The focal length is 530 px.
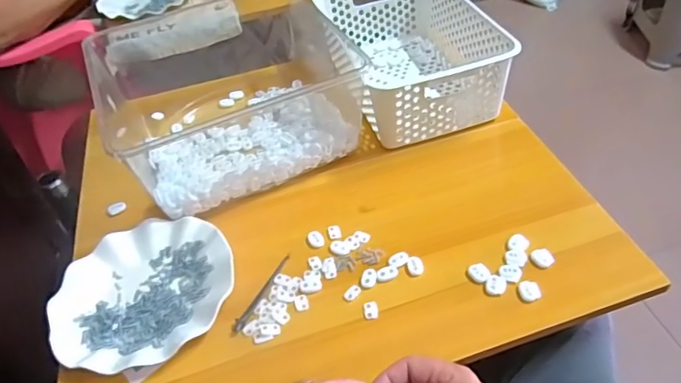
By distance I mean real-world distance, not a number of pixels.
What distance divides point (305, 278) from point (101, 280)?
22.6 centimetres

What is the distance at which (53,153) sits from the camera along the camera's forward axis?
1272mm

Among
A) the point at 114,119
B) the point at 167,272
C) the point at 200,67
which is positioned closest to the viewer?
the point at 167,272

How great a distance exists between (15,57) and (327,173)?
0.781 metres

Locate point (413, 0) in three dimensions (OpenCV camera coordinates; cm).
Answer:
(12.2, -31.9, 86.4)

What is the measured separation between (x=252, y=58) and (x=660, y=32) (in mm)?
1253

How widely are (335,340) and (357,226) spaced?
0.149 meters

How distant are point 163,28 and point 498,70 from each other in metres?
0.677

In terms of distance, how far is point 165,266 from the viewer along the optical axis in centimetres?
60.3

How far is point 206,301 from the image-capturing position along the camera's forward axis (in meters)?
0.555

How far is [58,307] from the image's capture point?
56.0 centimetres

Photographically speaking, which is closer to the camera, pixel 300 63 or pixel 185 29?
pixel 300 63

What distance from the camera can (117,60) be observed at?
999mm

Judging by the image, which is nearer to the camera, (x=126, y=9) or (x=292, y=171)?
(x=292, y=171)

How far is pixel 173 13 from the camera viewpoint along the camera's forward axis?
1.054m

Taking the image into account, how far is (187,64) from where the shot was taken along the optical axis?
944 mm

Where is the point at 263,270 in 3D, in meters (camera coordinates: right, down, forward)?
(-0.083, 0.085, 0.582)

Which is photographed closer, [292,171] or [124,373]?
[124,373]

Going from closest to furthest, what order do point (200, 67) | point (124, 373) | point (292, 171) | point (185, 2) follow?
point (124, 373)
point (292, 171)
point (200, 67)
point (185, 2)

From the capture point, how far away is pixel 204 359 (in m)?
0.522

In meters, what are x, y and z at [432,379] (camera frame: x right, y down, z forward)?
(0.073, 0.148, 0.414)

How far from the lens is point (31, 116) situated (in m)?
1.255

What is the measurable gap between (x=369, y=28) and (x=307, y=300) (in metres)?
0.520
